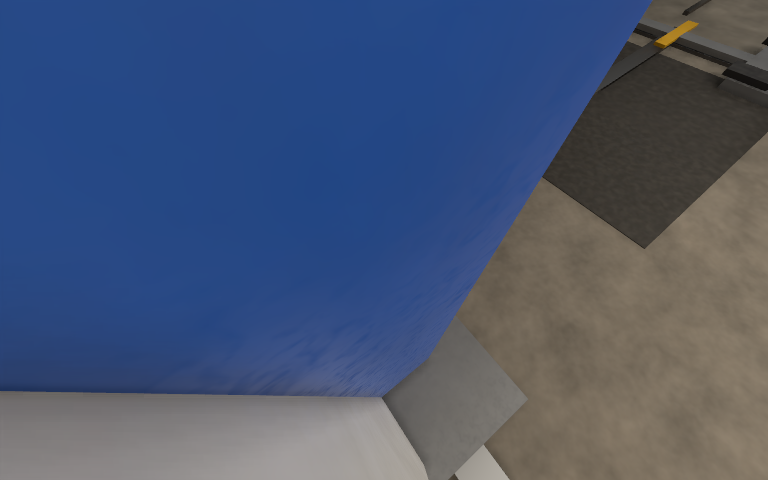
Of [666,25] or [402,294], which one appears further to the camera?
[666,25]

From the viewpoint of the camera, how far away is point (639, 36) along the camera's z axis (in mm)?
2870

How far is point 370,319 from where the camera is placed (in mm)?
241

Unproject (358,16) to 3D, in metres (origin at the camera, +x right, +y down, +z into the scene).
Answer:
(-0.006, -0.049, 0.061)

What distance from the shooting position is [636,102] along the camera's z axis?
236.6cm

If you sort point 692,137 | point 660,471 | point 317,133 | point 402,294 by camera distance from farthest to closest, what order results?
1. point 692,137
2. point 660,471
3. point 402,294
4. point 317,133

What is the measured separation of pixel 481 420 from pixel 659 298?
4.103 ft

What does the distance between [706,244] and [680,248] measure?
16.4 cm

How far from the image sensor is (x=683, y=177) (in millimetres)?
1954

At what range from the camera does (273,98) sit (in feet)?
0.205

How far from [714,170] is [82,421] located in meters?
3.125

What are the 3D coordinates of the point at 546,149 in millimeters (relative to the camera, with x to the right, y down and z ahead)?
(120, -67, 205)

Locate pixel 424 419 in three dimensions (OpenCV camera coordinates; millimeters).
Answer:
(186, 825, 1276)

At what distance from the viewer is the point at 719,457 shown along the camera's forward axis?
1217 mm

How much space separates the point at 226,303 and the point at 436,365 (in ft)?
4.757

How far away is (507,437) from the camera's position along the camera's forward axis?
129.7cm

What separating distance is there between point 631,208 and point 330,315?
7.855 ft

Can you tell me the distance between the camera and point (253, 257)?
0.313 feet

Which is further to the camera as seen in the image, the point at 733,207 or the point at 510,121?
the point at 733,207

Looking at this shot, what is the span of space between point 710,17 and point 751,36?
0.447 meters

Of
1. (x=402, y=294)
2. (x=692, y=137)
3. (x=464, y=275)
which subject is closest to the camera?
(x=402, y=294)

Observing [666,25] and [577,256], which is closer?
[577,256]

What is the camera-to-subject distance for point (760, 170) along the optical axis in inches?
76.89
